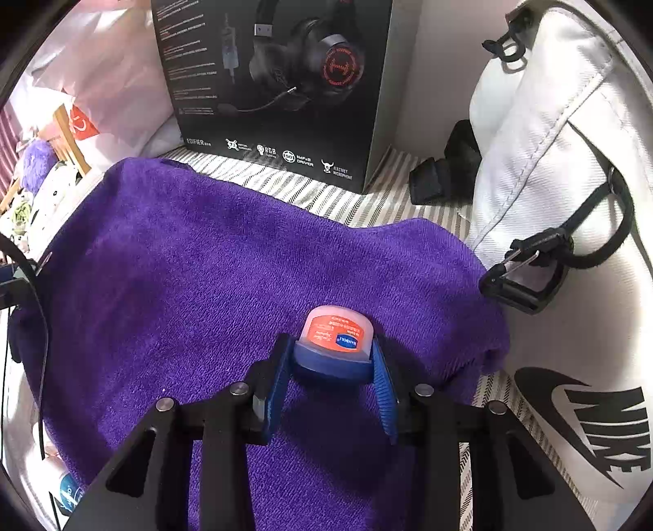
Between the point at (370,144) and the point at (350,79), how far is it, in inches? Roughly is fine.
approx. 2in
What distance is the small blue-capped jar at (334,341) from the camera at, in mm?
approx. 108mm
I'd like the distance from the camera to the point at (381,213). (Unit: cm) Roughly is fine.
approx. 18cm
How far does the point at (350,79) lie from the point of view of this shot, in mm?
approx. 113mm
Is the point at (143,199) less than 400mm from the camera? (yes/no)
yes
